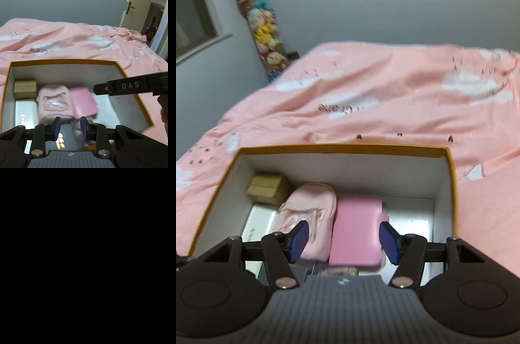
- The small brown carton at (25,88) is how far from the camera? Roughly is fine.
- 26 centimeters
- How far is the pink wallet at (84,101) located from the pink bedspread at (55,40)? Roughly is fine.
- 37 centimeters
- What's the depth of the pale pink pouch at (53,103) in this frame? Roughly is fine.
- 28 centimeters
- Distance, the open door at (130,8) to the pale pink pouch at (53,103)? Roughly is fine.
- 218 centimeters
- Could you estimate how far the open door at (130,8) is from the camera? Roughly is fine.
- 163 centimeters
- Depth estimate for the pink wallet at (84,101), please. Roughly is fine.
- 32 centimeters
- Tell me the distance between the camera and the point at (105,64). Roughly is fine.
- 33 centimeters
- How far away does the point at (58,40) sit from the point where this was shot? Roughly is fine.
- 54 centimeters
